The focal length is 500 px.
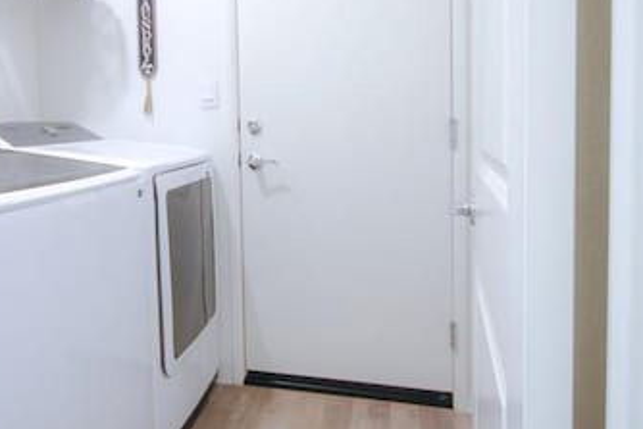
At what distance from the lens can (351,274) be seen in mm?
2274

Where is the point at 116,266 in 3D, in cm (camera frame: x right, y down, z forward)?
(-54, 14, 126)

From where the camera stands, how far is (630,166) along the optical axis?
37 cm

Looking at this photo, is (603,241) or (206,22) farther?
(206,22)

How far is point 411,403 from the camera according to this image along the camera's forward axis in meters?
2.30

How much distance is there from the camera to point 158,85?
2.20m

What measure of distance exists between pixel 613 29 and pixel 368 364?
211cm

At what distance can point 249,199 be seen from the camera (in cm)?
226

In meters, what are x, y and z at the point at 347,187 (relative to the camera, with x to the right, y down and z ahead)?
(0.09, -0.13, 2.21)

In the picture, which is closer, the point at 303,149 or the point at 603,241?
the point at 603,241

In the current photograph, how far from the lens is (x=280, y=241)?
7.48 ft

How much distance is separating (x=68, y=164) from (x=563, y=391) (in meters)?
1.32

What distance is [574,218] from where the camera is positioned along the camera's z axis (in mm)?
432

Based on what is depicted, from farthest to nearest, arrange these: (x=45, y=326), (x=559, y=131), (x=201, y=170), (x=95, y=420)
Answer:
(x=201, y=170)
(x=95, y=420)
(x=45, y=326)
(x=559, y=131)

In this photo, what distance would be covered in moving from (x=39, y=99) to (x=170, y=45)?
30.3 inches

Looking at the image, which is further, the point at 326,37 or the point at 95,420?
the point at 326,37

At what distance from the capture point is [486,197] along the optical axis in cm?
80

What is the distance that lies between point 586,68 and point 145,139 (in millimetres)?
2120

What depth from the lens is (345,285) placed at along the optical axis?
7.49 feet

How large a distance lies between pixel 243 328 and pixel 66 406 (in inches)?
50.4

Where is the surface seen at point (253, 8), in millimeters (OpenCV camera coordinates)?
(-308, -910, 2092)

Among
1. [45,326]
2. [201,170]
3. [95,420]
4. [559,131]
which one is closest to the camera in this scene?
[559,131]

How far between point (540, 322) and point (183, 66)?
206cm
